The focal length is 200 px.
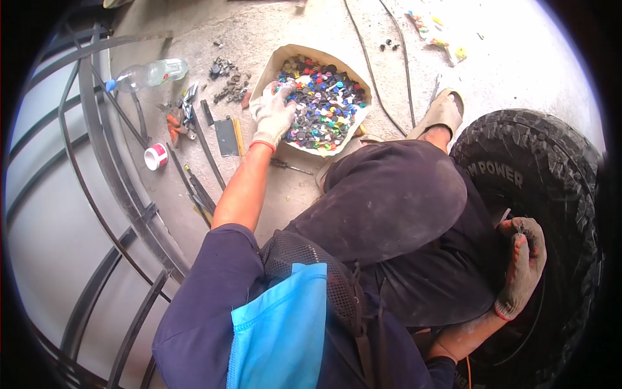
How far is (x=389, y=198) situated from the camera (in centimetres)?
22.6

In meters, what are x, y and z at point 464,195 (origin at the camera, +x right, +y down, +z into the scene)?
(0.203, -0.010, 0.199)

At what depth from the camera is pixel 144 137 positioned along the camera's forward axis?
26.04 inches

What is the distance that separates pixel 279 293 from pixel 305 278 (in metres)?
0.028

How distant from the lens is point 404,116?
1.677ft

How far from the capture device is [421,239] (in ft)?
0.754

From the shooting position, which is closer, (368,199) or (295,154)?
(368,199)

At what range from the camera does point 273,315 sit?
0.154m

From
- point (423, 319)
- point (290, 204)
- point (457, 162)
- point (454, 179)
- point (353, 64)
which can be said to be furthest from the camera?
point (290, 204)

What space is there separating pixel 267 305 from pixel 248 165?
0.961ft

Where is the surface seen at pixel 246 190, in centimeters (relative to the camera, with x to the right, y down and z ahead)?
(-11.6, -2.3, 36.1)

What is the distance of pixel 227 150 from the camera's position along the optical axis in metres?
0.674

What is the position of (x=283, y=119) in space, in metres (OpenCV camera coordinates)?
(-0.056, -0.192, 0.428)

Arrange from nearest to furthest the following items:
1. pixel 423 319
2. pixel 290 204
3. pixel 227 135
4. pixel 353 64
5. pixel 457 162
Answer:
pixel 423 319 < pixel 457 162 < pixel 353 64 < pixel 227 135 < pixel 290 204

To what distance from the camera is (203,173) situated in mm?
764

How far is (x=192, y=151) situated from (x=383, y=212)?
782 mm

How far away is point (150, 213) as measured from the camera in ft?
2.941

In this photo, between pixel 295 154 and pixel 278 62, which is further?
pixel 295 154

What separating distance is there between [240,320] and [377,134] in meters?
0.589

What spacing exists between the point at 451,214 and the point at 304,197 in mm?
574

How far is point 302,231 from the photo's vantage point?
34.6cm

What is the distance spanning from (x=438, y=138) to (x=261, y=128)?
0.473 metres
